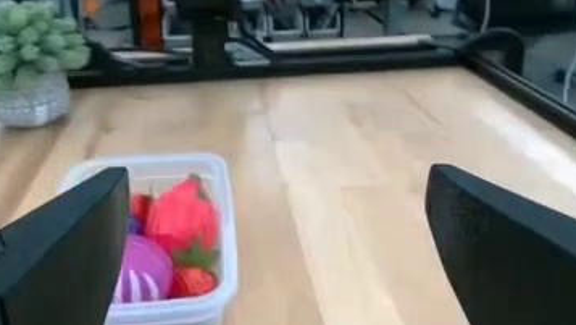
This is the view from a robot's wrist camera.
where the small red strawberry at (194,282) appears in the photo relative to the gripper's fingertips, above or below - Below.
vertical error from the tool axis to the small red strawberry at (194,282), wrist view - Down 0.16 m.
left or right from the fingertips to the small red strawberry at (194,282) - Left.
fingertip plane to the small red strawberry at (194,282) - 0.16 m.
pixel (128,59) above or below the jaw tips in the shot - Above.
